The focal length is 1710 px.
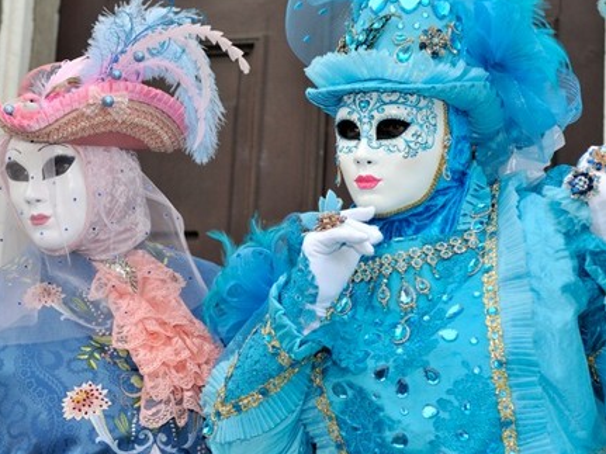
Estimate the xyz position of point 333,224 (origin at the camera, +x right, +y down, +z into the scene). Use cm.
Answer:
(6, -1, 340)

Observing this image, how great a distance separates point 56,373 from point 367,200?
0.80 meters

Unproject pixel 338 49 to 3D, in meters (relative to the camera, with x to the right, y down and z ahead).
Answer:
(0.07, -0.38, 3.64)

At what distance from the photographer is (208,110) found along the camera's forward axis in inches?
156

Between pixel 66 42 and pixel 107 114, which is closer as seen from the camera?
pixel 107 114

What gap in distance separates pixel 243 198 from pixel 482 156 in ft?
4.51

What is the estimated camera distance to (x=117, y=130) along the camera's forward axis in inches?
151

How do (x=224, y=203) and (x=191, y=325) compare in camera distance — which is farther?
(x=224, y=203)

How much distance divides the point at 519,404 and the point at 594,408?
0.55 ft

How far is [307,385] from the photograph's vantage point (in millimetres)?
3568

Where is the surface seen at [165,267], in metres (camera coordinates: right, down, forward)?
(-0.32, 0.09, 3.94)

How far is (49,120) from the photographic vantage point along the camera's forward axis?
3.76m

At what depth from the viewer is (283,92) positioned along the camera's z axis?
4.94 metres

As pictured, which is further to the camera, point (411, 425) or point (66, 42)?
point (66, 42)

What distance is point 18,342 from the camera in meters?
3.75

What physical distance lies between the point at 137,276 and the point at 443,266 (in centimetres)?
78

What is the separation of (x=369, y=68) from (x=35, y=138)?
792 millimetres

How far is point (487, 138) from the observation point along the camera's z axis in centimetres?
365

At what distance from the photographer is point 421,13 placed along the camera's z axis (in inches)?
140

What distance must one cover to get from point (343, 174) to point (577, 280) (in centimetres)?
54

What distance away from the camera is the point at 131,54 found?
152 inches
